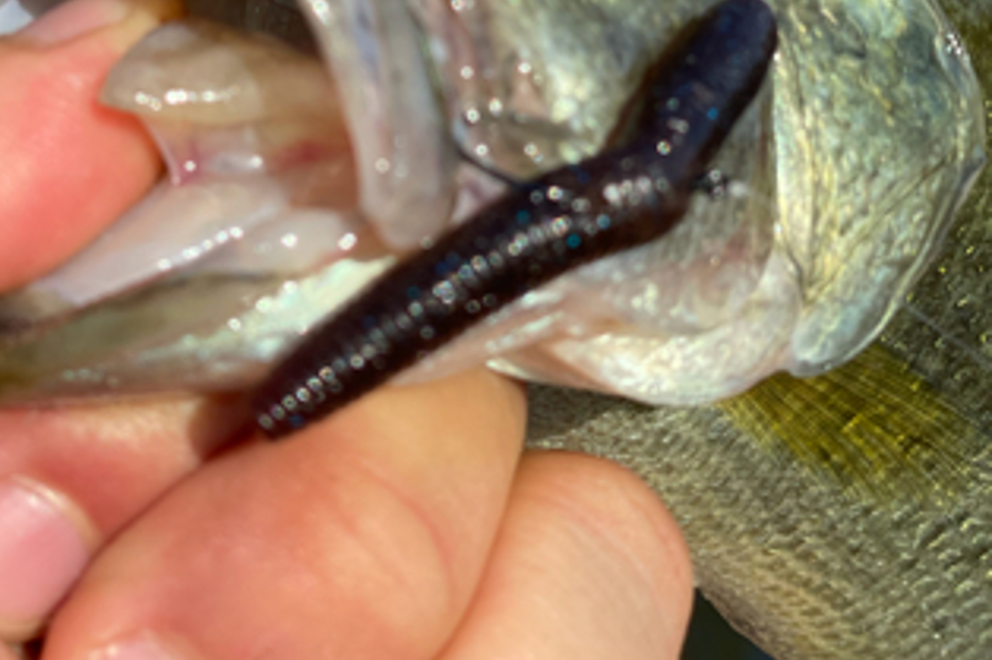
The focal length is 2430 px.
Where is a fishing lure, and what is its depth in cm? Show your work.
Position in the image: (538, 222)
Endpoints: (260, 424), (772, 45)
Size in pixels = sqrt((772 - 260)^2 + (424 - 45)^2) = 637 px
Real size: about 6.5 cm
Depth = focal length * real size / size in pixels = 2430 * 6.5 / 637 = 24.8 cm
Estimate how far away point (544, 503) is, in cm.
32.0
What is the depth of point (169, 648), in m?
0.269
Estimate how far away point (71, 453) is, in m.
0.282
